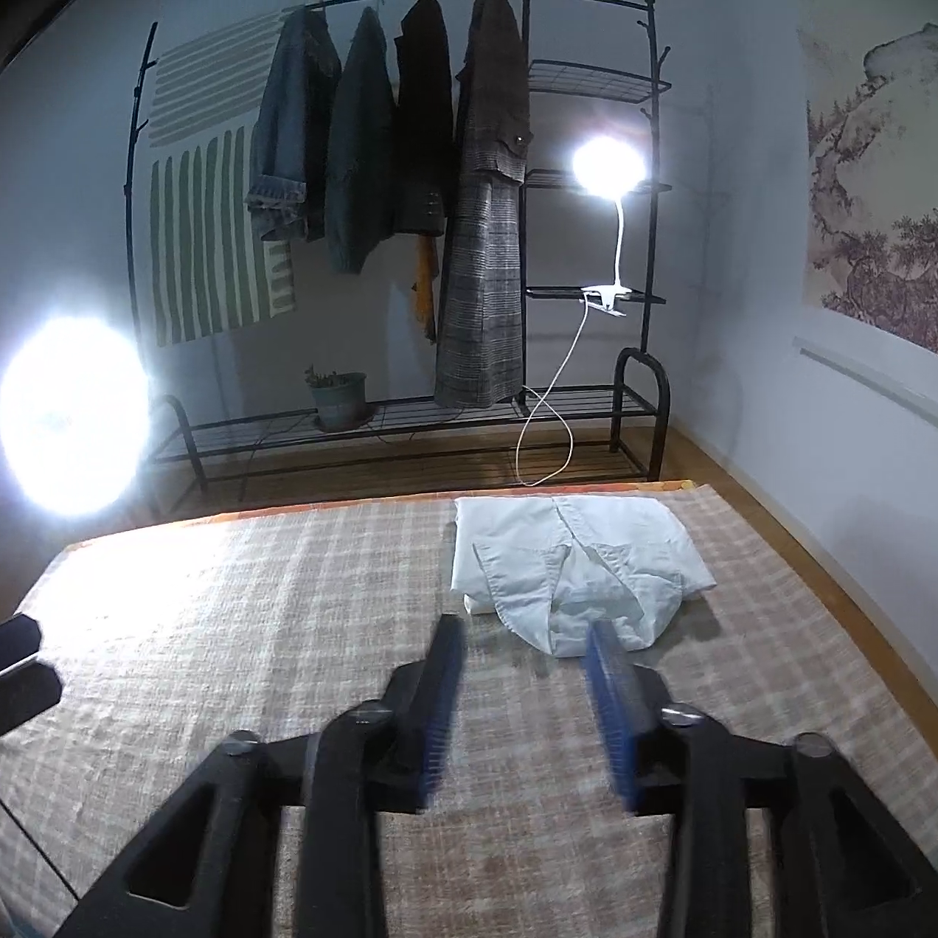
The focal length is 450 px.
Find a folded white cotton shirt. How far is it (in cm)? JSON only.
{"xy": [575, 557], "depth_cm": 47.5}
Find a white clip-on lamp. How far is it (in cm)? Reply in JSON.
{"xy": [608, 170], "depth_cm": 68.7}
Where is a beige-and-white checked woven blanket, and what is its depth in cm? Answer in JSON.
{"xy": [258, 624], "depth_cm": 39.1}
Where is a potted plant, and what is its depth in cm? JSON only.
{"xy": [339, 399], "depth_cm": 105.2}
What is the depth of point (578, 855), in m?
0.234
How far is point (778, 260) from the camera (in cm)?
95.4
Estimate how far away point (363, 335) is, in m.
1.356
